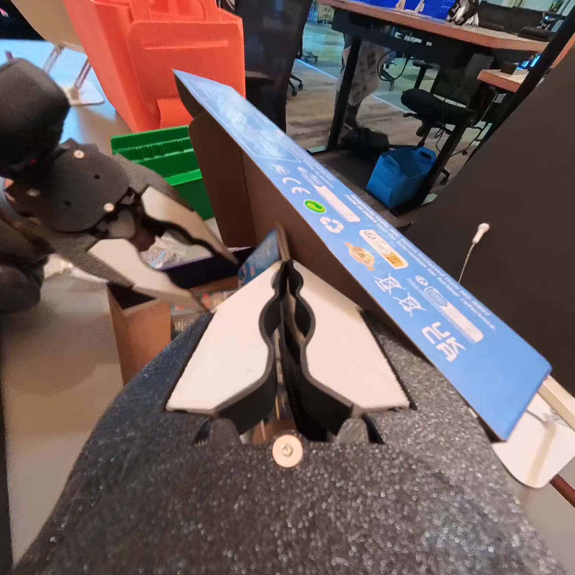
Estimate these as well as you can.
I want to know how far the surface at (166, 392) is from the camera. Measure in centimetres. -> 6.7 centimetres
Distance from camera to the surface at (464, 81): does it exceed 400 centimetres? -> no
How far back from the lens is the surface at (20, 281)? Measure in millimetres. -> 288 millimetres
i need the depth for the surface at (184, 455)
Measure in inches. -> 2.0 inches
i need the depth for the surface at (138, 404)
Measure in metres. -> 0.065 metres
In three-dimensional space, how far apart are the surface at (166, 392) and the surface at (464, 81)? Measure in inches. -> 109.1 inches
